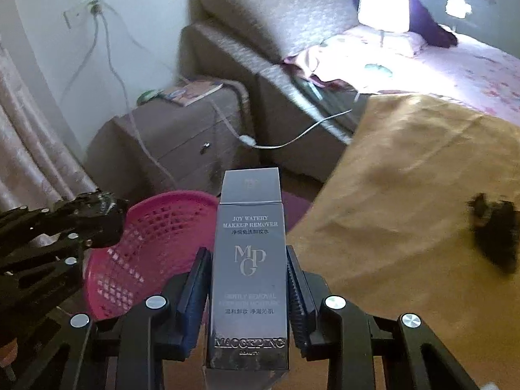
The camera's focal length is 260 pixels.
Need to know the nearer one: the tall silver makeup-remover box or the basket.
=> The tall silver makeup-remover box, it seems.
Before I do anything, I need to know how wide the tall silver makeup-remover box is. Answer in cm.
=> My estimate is 3.0 cm.
